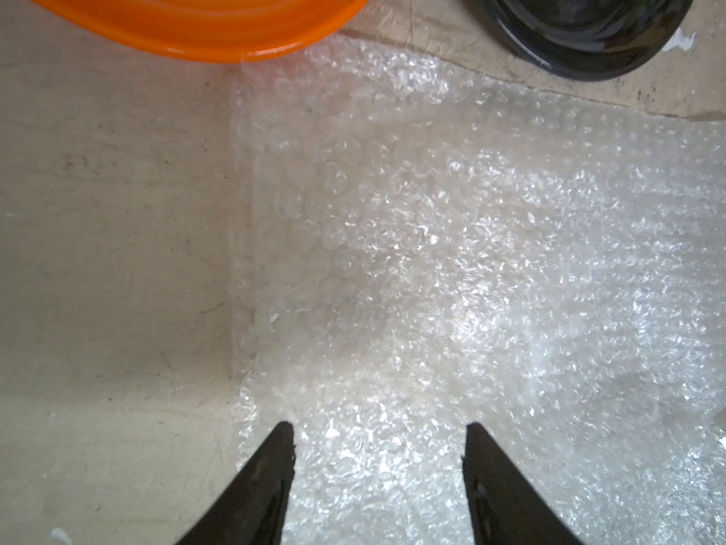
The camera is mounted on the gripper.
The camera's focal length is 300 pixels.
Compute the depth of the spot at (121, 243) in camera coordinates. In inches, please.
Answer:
That's 4.4 in.
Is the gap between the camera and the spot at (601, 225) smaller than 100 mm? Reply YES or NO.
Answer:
NO
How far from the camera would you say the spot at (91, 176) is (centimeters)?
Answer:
It's roughly 10.6 cm from the lens.
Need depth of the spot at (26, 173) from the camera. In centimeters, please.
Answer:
About 10.2 cm.
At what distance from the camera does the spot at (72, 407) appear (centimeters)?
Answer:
The depth is 11.5 cm.
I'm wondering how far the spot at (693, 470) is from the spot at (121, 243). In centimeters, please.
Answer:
Somewhere around 39.4 cm.
